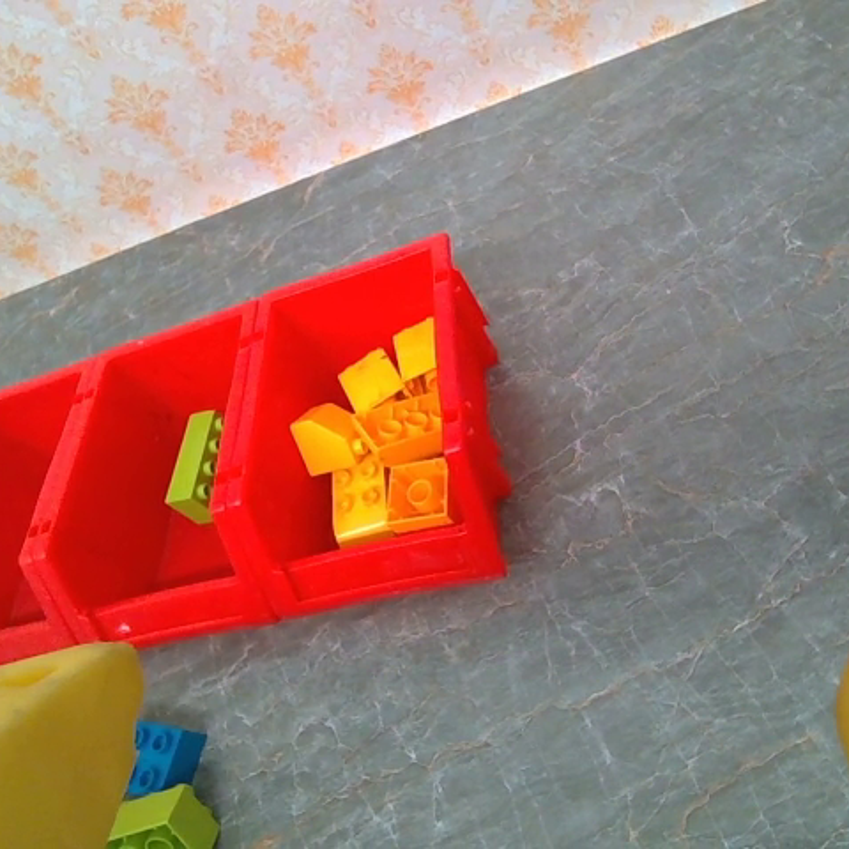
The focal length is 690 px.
Determine if the lime green brick at [170, 818] is positioned left of the end effector. Answer: yes
Determine if the blue brick at [170, 750] is positioned left of the end effector. Answer: yes
What is the remaining forward travel for the fingers to reach the lime green brick at [170, 818]? Answer in a sentence. Answer: Along the tool axis, the lime green brick at [170, 818] sits beyond the tool tip by 12.8 cm.
Please estimate how far the blue brick at [170, 750] lies ahead of the gripper tips along its pointing axis. Answer in a sentence. Answer: Along the gripper's pointing direction, the blue brick at [170, 750] lies ahead of the fingertips by 16.4 cm.
